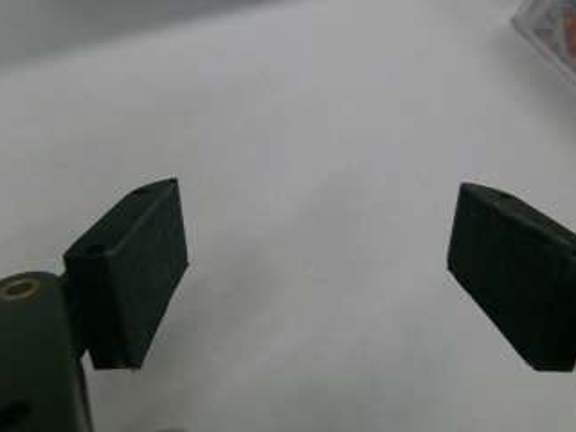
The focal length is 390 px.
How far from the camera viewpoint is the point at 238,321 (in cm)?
13.2

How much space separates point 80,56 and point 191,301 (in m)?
0.118

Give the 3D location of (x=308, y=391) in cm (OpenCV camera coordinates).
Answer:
(0.7, 5.7, 12.7)

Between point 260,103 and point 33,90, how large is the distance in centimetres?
9.1

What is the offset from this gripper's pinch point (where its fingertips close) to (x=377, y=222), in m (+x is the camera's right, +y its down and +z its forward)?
(0.026, 0.001, 0.052)

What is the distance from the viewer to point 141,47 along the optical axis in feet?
0.579

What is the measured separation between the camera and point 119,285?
0.233 feet

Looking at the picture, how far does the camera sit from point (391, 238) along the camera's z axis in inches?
6.35

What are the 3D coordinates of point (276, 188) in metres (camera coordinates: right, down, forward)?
(-0.005, -0.011, 0.160)

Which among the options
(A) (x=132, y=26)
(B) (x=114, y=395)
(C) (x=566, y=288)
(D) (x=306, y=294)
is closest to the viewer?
(C) (x=566, y=288)

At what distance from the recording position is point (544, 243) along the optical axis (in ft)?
0.245

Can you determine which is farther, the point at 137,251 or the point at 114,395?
the point at 114,395

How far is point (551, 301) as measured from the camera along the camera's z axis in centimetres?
7.3

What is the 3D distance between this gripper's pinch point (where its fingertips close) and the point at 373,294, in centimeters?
5.1

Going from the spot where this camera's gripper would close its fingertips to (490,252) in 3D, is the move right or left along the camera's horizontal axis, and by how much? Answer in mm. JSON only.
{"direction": "right", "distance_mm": 36}

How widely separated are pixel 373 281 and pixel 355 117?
82mm

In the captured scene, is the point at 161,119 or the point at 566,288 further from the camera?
the point at 161,119

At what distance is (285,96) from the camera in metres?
0.184

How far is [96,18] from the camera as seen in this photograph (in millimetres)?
178

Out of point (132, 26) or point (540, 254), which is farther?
point (132, 26)

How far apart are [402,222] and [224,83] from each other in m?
0.101

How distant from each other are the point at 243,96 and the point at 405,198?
86 mm

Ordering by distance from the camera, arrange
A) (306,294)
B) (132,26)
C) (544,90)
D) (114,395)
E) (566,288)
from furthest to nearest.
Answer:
(544,90) > (132,26) > (306,294) > (114,395) > (566,288)

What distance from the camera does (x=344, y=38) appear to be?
0.214 meters

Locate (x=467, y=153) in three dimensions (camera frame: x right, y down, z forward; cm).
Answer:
(9.0, -3.1, 19.5)

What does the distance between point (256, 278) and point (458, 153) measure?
0.122 m

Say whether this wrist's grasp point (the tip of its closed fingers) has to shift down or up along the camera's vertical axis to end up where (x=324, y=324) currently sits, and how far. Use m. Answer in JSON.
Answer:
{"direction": "down", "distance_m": 0.037}
